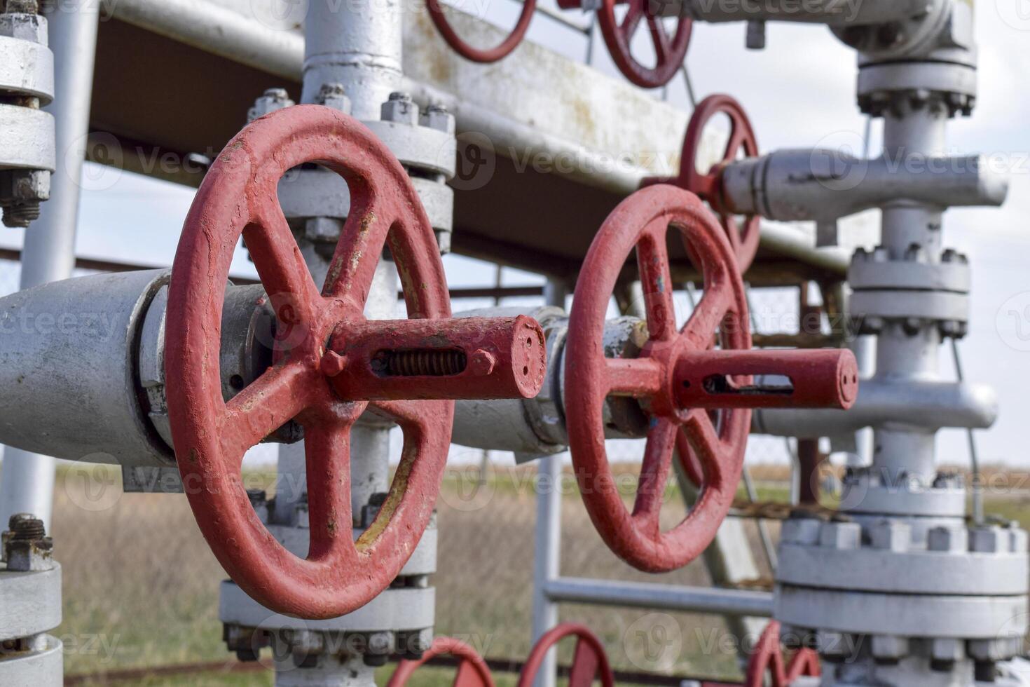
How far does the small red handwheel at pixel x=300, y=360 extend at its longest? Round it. 34 cm
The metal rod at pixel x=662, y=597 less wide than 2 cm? No
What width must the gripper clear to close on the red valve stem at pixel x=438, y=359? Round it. 5 cm
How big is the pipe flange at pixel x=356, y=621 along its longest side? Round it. 19 cm
